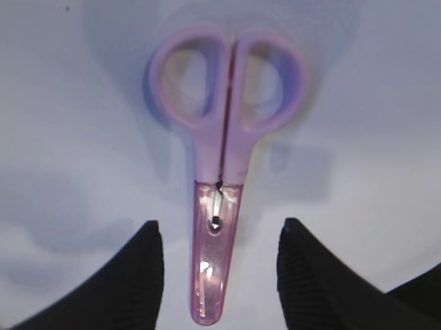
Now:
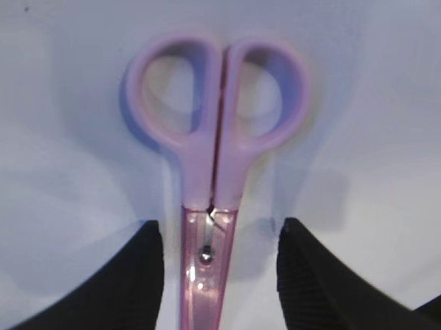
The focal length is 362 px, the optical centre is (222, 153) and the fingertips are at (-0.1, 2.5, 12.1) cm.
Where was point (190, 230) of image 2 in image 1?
[201, 202]
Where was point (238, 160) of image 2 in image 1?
[244, 140]
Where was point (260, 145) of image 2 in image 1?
[262, 128]
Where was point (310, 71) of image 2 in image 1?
[307, 64]
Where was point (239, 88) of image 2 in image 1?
[245, 78]
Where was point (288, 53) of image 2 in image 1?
[287, 48]
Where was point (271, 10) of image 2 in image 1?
[274, 10]
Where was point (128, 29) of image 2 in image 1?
[151, 27]
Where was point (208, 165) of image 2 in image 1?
[218, 145]
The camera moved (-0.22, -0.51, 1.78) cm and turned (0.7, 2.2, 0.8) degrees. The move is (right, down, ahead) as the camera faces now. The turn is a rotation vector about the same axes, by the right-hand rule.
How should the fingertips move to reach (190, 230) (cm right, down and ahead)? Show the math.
Match in image 1: (201, 202)
Lens distortion: small
With the camera's turn undone = (201, 202) rotated by (-0.7, -2.2, -0.8) degrees = (188, 207)
Shift in y = 207 - 230 = -23 px
Pixels from centre = 207 - 153 = 54 px
Depth = (focal length · move down - pixels from centre · move ahead) / shift = (362 · (-0.51) - 54 · 1.78) / (-23) = (-184.62 - 96.12) / (-23) = -280.74 / (-23) = 12.2 cm
Right of the camera = (x - centre x) · depth / focal length = (190 - 222) · 12.2 / 362 = -1.1 cm
Down from the camera = (y - centre y) · depth / focal length = (230 - 153) · 12.2 / 362 = 2.6 cm
Offset = (right, down, depth) - fingertips = (-1.1, 2.6, 12.2) - (-0.1, 2.5, 12.1) = (-1.0, 0.1, 0.1) cm
Would closing now pinch that exact spot? yes
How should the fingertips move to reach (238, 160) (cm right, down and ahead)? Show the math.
Match in image 1: (244, 140)
Lens distortion: small
With the camera's turn undone = (244, 140) rotated by (-0.7, -2.2, -0.8) degrees = (230, 144)
Shift in y = 144 - 160 = -16 px
Pixels from centre = 144 - 153 = -9 px
Depth = (focal length · move down - pixels from centre · move ahead) / shift = (362 · (-0.51) - (-9) · 1.78) / (-16) = (-184.62 - (-16.02)) / (-16) = -168.6 / (-16) = 10.5 cm
Right of the camera = (x - centre x) · depth / focal length = (238 - 222) · 10.5 / 362 = 0.5 cm
Down from the camera = (y - centre y) · depth / focal length = (160 - 153) · 10.5 / 362 = 0.2 cm
Offset = (right, down, depth) - fingertips = (0.5, 0.2, 10.5) - (-0.1, 2.5, 12.1) = (0.6, -2.3, -1.6) cm
Would closing now pinch that exact spot? no
